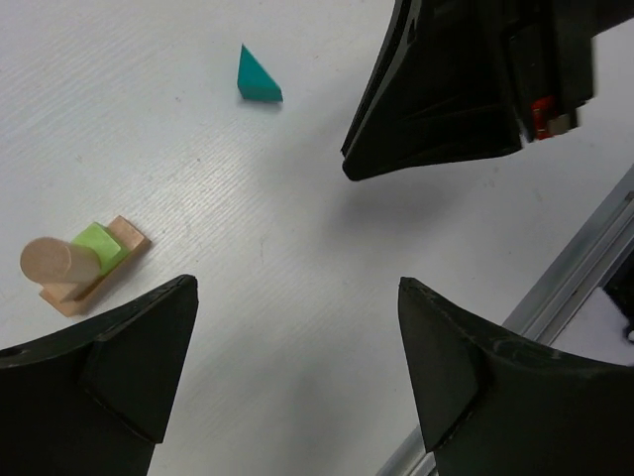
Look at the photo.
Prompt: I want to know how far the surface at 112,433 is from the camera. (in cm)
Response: Approximately 8.9 centimeters.

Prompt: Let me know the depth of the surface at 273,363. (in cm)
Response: 31.3 centimeters from the camera.

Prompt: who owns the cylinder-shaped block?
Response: i can't tell who owns it from a photo.

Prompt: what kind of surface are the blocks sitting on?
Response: they're on a plain, pale, flat surface that looks like a tabletop.

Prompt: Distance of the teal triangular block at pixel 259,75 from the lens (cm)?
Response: 31.2 centimeters, roughly.

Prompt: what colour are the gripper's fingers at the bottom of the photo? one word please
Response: black

